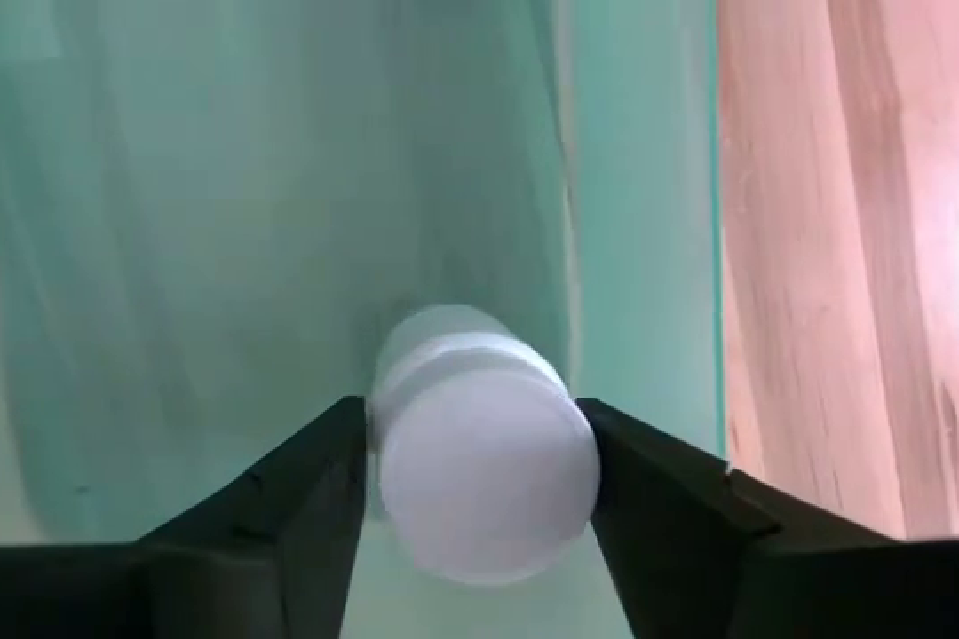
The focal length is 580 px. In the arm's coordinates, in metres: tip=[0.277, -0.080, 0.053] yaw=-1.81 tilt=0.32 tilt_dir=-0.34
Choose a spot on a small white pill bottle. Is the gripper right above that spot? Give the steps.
Small white pill bottle: at (480, 471)
Where the gripper would land: (479, 417)
Error right in the picture ≈ -0.002 m
Error up in the picture ≈ -0.005 m
Picture right, in the arm's axes = (cos(yaw), sin(yaw)) = (cos(-1.81), sin(-1.81)) = (-0.237, -0.972)
Picture up, in the arm's axes = (-sin(yaw), cos(yaw)) = (0.972, -0.237)
Move = error right * picture right + error up * picture up = -0.002 * (-0.237, -0.972) + (-0.005) * (0.972, -0.237) = (-0.004, 0.003) m
New position = tip + move = (0.277, -0.080) + (-0.004, 0.003) = (0.273, -0.077) m
Distance to move = sqrt((-0.004)^2 + 0.003^2) = 0.005 m
Lined up (within 0.02 m)? 0.005 < 0.02, so yes
